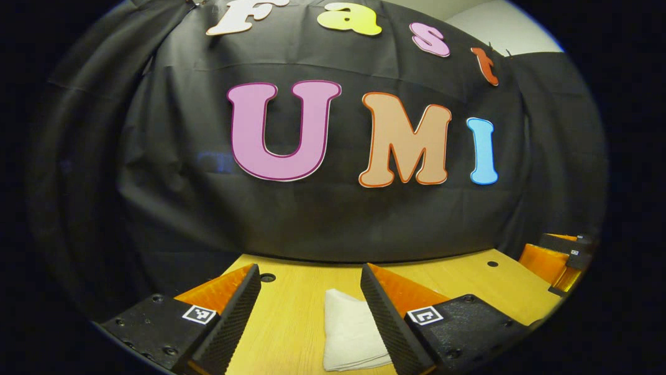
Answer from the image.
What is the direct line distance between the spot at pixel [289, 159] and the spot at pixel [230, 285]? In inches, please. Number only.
17.4
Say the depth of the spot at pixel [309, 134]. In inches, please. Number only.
19.5
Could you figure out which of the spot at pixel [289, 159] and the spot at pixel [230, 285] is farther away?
spot at pixel [289, 159]
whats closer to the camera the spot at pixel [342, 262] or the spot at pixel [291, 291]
spot at pixel [291, 291]
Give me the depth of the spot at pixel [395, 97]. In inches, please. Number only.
19.4
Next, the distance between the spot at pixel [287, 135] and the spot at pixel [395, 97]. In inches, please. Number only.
12.8
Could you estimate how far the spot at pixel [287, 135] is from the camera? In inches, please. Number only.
19.4
